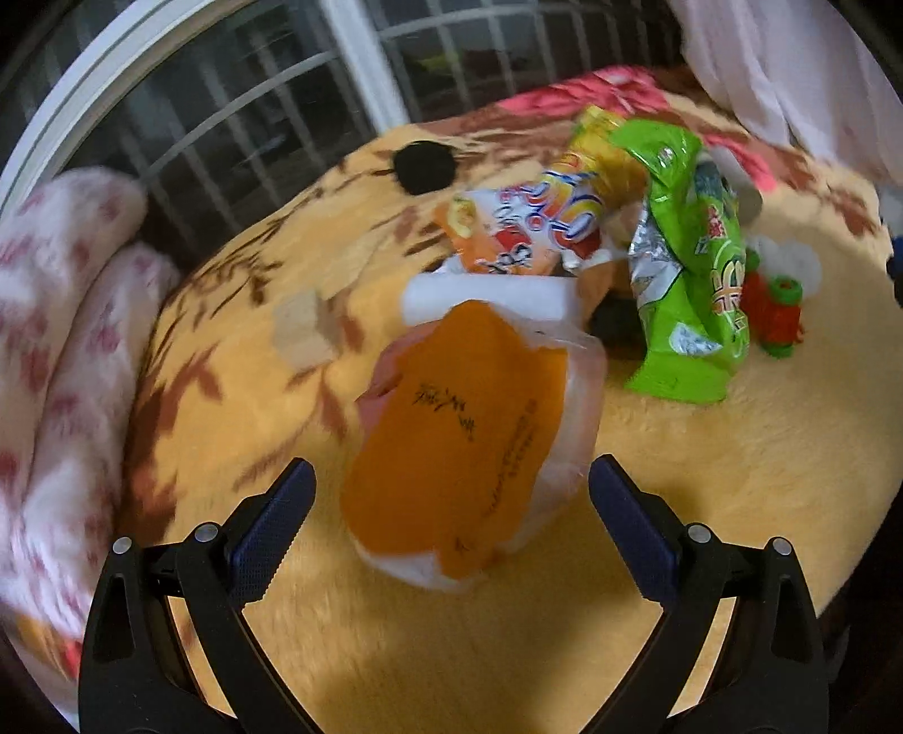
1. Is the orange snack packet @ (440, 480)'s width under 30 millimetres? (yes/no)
no
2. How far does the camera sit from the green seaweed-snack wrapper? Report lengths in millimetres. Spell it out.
one hundred one millimetres
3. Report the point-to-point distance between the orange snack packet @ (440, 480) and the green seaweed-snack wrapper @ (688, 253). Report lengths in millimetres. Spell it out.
one hundred seventeen millimetres
